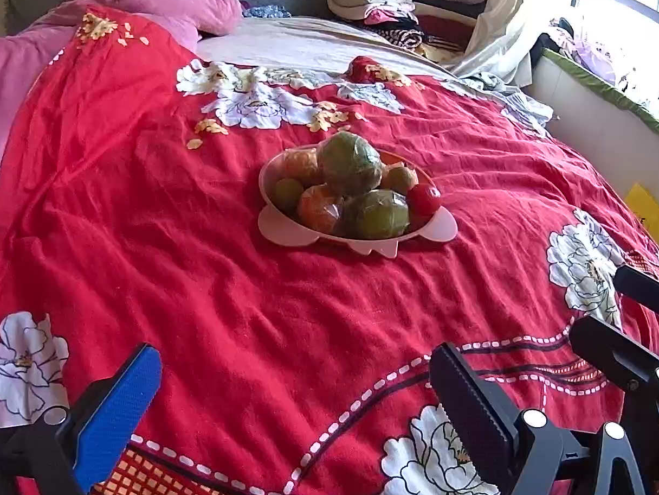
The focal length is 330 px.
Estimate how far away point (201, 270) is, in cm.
21.1
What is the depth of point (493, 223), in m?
0.26
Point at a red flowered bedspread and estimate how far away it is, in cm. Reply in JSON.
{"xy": [295, 464], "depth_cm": 13.5}
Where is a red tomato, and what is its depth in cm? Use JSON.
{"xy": [424, 197], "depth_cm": 24.6}
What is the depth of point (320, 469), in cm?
13.5
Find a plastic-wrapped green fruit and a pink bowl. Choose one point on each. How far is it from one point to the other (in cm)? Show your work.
Plastic-wrapped green fruit: at (352, 168), depth ≈ 22.7 cm
Pink bowl: at (277, 227), depth ≈ 23.4 cm
Gap in the image plane ≈ 6.7 cm
Depth gap = 23.4 - 22.7 = 0.7 cm
Distance = sqrt(gap in the image plane^2 + depth gap^2) = sqrt(6.7^2 + 0.7^2) = 6.7 cm
